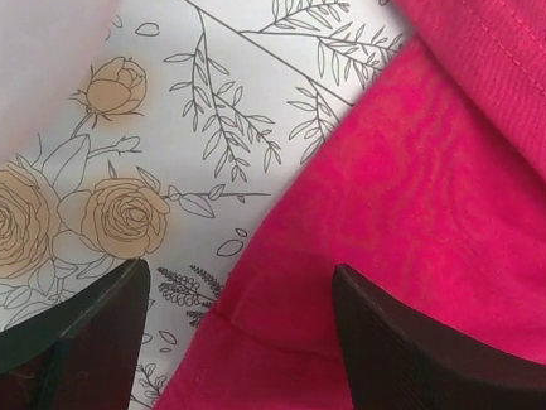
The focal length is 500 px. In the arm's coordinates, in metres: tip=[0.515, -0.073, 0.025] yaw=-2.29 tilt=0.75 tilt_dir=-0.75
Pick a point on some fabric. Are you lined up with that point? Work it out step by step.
Fabric: at (482, 186)
Spot straight below the gripper: (236, 267)
Error right in the picture ≈ 0.073 m
Error up in the picture ≈ 0.027 m
Picture right, in the arm's axes = (cos(yaw), sin(yaw)) = (cos(-2.29), sin(-2.29)) = (-0.659, -0.752)
Picture up, in the arm's axes = (-sin(yaw), cos(yaw)) = (0.752, -0.659)
Move = error right × picture right + error up × picture up = 0.073 × (-0.659, -0.752) + 0.027 × (0.752, -0.659) = (-0.028, -0.073) m
Target = tip + move = (0.515, -0.073) + (-0.028, -0.073) = (0.487, -0.146) m
Length of the move = √((-0.028)² + (-0.073)²) = 0.078 m
Lined up (within 0.02 m)? 0.078 ≥ 0.02, so no
